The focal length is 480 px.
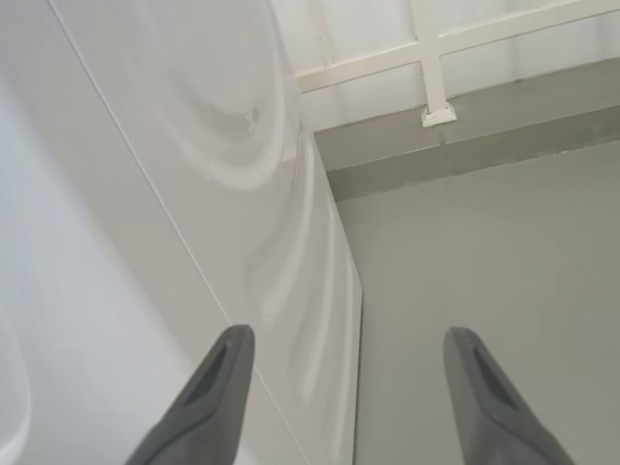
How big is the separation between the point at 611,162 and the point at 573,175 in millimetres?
75

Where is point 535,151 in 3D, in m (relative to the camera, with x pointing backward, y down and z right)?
(-0.969, -0.160, 0.447)

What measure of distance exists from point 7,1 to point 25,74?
0.03 metres

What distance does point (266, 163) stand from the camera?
0.44 meters

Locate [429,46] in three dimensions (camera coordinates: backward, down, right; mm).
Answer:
(-1028, -373, 242)

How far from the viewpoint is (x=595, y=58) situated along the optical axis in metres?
1.10

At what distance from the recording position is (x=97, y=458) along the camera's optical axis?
31.2 cm

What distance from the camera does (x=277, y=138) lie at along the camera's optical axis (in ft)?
1.60

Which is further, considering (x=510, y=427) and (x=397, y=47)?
(x=397, y=47)

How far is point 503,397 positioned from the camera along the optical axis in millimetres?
86

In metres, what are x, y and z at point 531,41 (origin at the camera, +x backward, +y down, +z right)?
(-1.112, -0.422, 0.492)

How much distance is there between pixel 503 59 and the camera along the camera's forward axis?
3.738 feet

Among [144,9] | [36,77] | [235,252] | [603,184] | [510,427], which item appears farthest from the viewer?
[603,184]

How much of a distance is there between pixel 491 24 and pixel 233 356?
3.529ft

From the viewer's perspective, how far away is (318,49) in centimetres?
110.7

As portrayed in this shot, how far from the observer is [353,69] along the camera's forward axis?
1.08m

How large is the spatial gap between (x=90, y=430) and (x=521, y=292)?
0.57m

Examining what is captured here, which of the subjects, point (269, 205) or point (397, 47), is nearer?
point (269, 205)

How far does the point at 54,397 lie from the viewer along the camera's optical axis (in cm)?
27.8

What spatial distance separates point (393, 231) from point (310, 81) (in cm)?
41.5

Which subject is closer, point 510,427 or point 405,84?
point 510,427

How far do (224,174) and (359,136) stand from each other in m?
0.85

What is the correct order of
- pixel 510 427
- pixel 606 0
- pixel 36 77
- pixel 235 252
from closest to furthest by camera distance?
1. pixel 510 427
2. pixel 36 77
3. pixel 235 252
4. pixel 606 0
